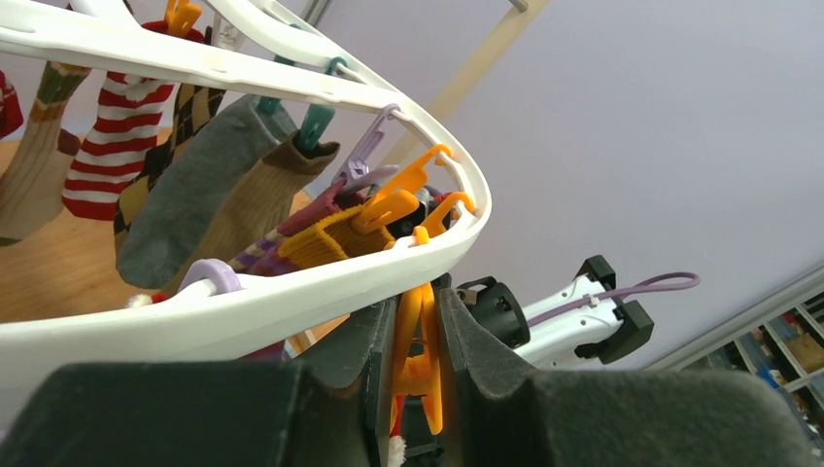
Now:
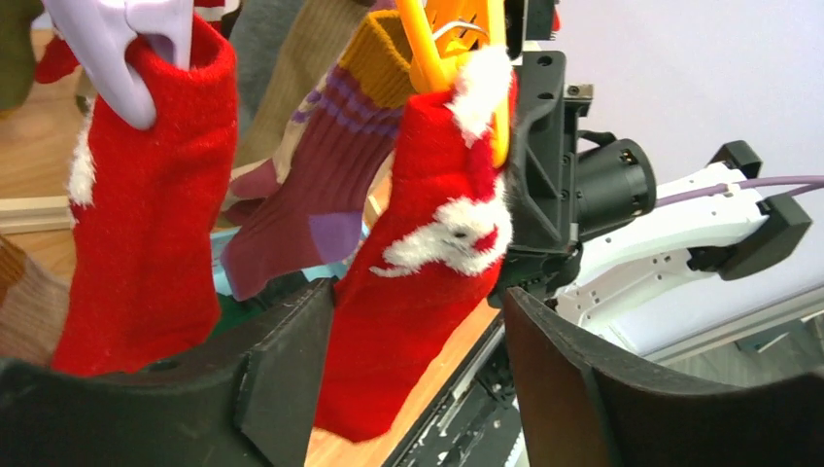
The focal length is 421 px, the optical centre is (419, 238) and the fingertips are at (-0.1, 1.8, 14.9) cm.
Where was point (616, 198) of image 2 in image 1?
[499, 335]
